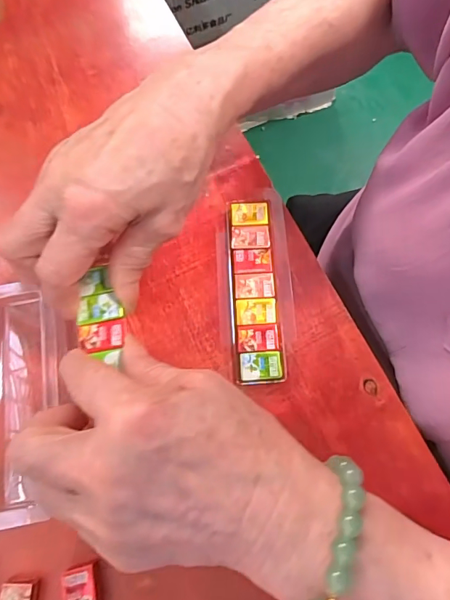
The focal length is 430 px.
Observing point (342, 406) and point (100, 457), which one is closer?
point (100, 457)

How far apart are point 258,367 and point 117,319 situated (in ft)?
0.288

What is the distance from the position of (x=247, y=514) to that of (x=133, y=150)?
0.166 metres

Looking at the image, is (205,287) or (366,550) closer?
(366,550)

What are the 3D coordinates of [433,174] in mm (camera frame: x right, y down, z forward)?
(123, -73, 234)

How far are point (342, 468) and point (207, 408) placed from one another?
66mm

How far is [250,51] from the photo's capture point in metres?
0.221

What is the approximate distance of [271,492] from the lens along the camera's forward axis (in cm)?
17.7

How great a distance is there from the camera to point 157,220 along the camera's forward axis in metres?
0.221

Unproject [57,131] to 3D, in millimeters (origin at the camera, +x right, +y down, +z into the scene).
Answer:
(-125, -129, 326)

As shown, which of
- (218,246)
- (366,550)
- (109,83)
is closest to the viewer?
(366,550)

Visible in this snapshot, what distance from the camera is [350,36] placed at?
25.1 cm

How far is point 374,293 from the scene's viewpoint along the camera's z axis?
0.939 ft

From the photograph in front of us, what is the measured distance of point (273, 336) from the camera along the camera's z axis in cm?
27.0

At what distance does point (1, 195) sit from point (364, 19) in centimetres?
27.5

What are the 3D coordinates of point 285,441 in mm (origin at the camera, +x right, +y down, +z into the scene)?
(27, 60, 190)

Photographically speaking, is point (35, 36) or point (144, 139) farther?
point (35, 36)

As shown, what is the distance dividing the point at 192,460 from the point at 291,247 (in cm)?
16.2

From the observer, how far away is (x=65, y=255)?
20.9cm

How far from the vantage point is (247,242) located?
0.937 feet

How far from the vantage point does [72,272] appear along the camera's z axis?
0.214 metres

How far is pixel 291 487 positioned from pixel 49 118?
1.016ft

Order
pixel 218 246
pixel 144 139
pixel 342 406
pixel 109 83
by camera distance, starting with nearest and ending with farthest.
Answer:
pixel 144 139 → pixel 342 406 → pixel 218 246 → pixel 109 83
